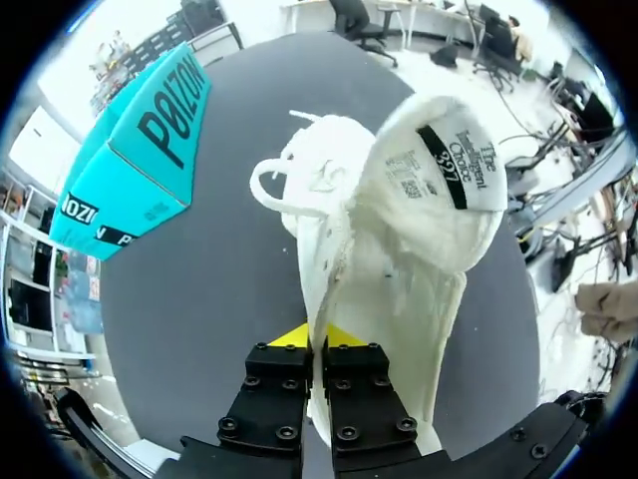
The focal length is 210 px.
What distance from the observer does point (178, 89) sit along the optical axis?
0.738 feet

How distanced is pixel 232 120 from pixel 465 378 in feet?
1.62

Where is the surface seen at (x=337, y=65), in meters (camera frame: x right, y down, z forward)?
(0.037, -0.376, 0.321)

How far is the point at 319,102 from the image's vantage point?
282mm

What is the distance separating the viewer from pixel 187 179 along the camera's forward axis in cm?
25.1

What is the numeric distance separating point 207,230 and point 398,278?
0.726 feet

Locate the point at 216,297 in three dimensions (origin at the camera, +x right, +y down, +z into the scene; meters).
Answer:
(-0.115, 0.059, 0.211)

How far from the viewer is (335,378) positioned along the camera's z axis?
7.4 centimetres

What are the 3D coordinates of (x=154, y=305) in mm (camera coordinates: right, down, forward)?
(-231, 85, 218)

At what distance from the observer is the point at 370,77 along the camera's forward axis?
29.7cm

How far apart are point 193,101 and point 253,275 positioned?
1.189ft

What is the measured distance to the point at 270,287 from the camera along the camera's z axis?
0.680ft

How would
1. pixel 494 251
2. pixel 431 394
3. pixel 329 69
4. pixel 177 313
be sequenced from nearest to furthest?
pixel 431 394
pixel 494 251
pixel 177 313
pixel 329 69

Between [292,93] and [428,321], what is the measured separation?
0.39 meters

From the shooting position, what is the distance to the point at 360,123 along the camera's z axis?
25.6 cm

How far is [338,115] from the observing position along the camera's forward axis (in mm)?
266

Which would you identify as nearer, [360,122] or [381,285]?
[381,285]

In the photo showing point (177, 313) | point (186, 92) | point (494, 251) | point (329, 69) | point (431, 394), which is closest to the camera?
point (431, 394)

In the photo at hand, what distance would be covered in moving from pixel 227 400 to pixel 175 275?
168 mm

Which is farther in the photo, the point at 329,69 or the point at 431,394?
the point at 329,69

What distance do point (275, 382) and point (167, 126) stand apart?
1.071 feet

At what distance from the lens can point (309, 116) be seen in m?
0.27

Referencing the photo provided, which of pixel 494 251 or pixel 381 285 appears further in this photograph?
pixel 494 251
